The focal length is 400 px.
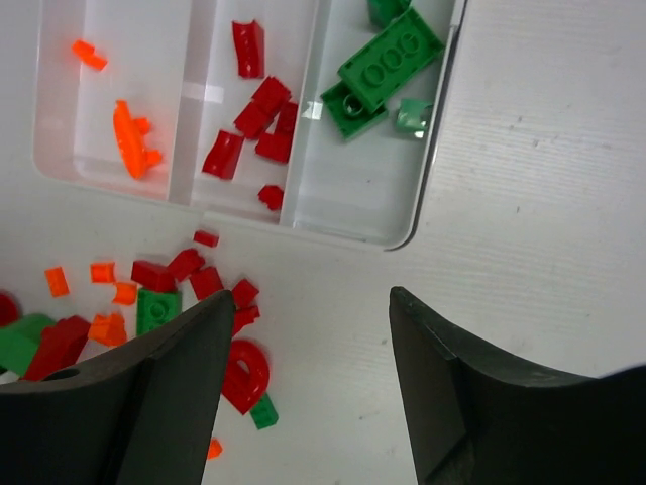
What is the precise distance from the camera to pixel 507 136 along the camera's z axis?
0.860ft

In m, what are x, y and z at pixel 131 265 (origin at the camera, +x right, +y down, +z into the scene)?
(-0.153, 0.016, 0.315)

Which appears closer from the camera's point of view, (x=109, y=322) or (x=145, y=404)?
(x=145, y=404)

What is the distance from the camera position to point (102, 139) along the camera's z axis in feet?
0.989

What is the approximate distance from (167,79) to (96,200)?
0.110m

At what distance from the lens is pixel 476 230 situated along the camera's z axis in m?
0.273

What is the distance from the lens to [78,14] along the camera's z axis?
285mm

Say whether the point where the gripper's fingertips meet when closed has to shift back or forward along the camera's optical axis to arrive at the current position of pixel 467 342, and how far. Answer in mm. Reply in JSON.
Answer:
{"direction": "back", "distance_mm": 57}

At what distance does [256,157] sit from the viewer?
283 millimetres

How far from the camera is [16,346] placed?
0.298m

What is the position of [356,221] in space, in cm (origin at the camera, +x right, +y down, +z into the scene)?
(2.2, -1.6, 27.9)

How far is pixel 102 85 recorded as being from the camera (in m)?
0.295

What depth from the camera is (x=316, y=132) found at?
27.4 cm

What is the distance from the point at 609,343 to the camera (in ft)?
0.884

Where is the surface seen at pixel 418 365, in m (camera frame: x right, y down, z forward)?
(0.024, 0.031, 0.103)

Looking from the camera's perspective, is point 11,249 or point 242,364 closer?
point 242,364

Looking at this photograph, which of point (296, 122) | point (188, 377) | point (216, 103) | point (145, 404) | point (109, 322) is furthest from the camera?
point (109, 322)

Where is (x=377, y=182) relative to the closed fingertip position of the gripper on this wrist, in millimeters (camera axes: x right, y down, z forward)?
(41, -62, 123)

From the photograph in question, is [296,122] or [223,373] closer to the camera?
[223,373]

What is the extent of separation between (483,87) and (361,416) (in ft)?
0.820

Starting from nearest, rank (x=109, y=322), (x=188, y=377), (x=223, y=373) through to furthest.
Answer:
1. (x=188, y=377)
2. (x=223, y=373)
3. (x=109, y=322)

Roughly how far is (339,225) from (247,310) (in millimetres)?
91

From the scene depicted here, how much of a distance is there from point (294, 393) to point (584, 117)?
11.01 inches

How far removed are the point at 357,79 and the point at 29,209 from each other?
11.14 inches

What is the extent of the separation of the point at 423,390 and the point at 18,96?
0.372m

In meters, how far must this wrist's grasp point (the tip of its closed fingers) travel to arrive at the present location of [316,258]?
0.143

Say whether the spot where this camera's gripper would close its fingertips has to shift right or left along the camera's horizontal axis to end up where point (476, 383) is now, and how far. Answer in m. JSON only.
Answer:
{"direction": "right", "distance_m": 0.030}
